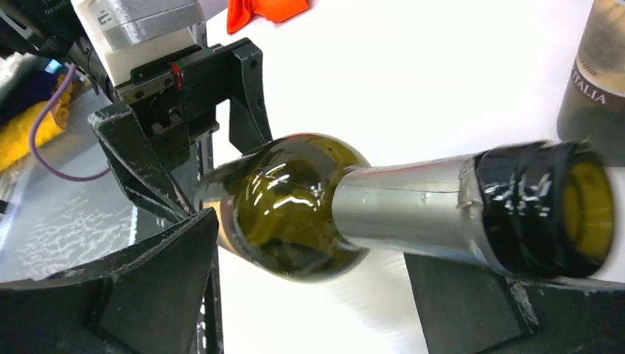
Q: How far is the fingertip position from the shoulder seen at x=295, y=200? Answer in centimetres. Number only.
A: 2.4
